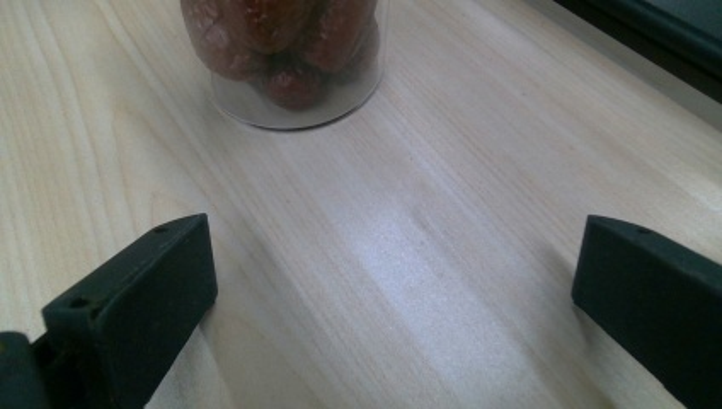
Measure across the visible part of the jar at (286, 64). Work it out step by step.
True span ~ 5.4 cm
Opposite edges: (206, 64), (382, 64)
Apparent span = 382 - 206 = 176 px
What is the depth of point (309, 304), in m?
0.095
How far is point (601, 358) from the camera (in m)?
0.089
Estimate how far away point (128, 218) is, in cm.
10.6
